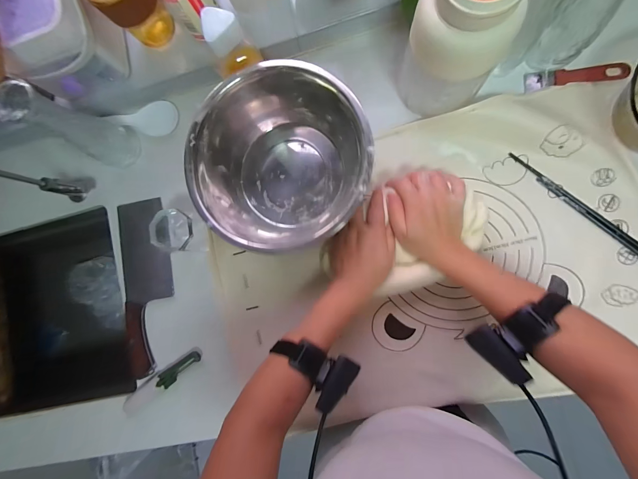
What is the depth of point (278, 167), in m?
0.38
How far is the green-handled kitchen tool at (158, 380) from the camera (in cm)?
49.3
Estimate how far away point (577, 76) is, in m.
0.41
